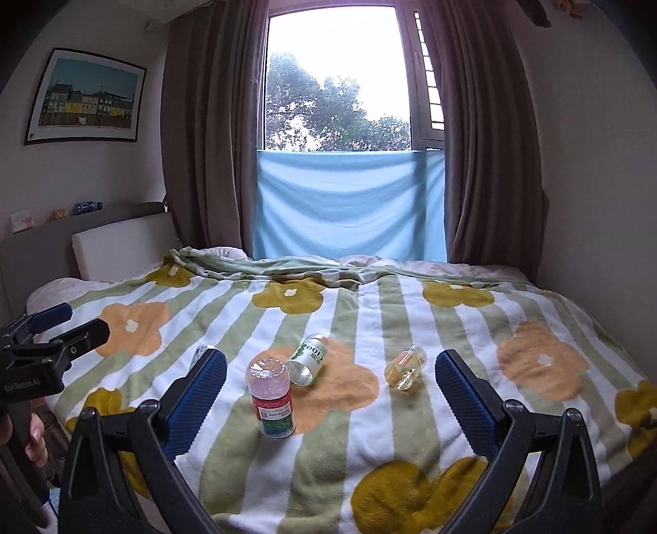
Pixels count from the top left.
The additional distance from the camera to the spot at pixel (199,165), beyond the spot at pixel (380,304), is 37.0 centimetres.
The spot at pixel (361,268) and the spot at pixel (332,436) differ in depth, and the closer of them is the spot at pixel (332,436).
The spot at pixel (332,436) and the spot at pixel (199,165) sit about 135.5 centimetres from each other.
